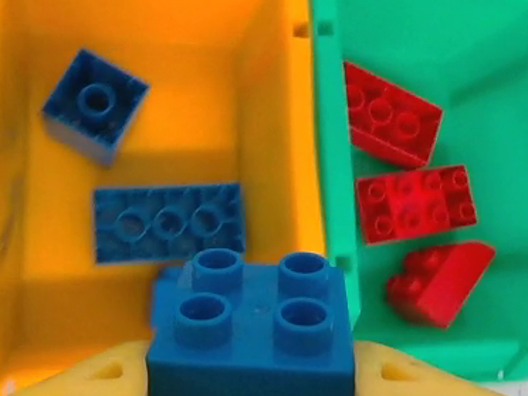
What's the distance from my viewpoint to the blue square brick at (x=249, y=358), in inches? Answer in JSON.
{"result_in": 3.1}
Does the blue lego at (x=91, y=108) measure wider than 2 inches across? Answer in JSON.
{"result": false}
